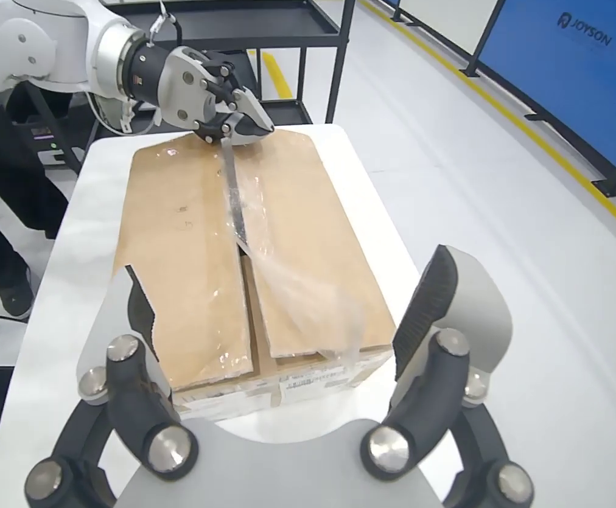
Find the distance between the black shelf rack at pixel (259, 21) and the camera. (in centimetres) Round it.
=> 79
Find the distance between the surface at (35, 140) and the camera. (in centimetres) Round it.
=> 112
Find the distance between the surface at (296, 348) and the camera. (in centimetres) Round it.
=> 23
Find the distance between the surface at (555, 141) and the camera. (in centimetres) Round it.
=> 198
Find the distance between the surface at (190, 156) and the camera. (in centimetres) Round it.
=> 35
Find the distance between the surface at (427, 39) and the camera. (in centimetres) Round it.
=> 284
